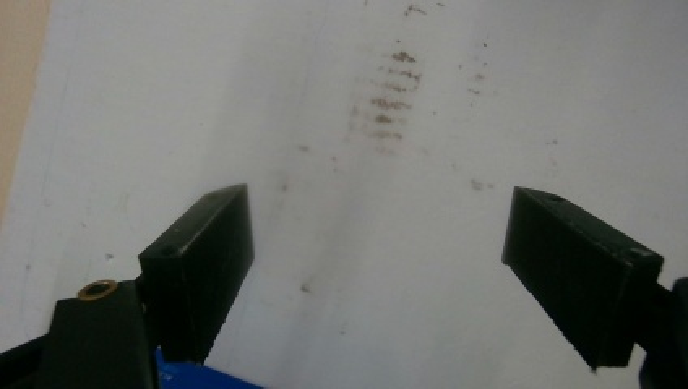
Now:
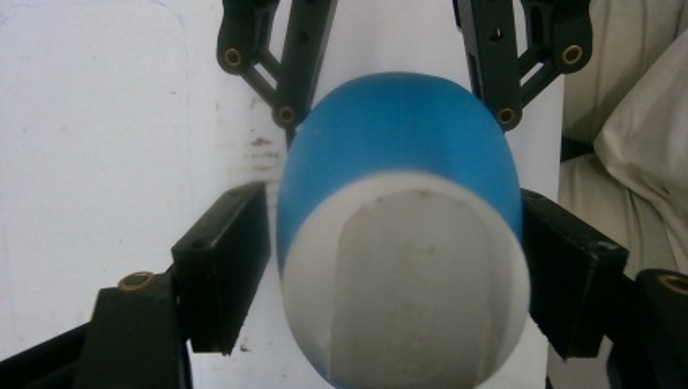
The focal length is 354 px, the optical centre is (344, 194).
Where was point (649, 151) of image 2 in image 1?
out of view
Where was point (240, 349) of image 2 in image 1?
[301, 288]
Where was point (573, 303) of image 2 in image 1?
on the gripper
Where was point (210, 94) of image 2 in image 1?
out of view
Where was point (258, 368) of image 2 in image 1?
[315, 316]
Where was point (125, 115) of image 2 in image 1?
out of view
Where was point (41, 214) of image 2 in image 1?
[118, 67]
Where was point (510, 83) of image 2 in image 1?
moved
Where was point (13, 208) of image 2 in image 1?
[88, 51]
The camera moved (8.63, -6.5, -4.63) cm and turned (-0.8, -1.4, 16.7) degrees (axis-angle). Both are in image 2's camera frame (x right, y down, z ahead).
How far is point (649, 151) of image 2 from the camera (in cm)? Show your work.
Same point in image 1: out of view, so can't triangulate
Depth by eye ~ 34.6 cm
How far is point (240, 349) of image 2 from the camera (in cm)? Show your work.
Same point in image 1: (301, 288)
Lens distortion: small
Corrected for the turn = (301, 288) rotated by (0.8, 1.4, -16.7) degrees = (338, 290)
Shift in x = 338 - 240 = 98 px
Pixels from centre = 338 - 344 = -6 px
Depth = (focal length * move right - pixels from centre * move ahead) / shift = (354 * 8.63 - (-6) * (-4.63)) / 98 = (3055.02 - 27.78) / 98 = 3027.24 / 98 = 30.9 cm
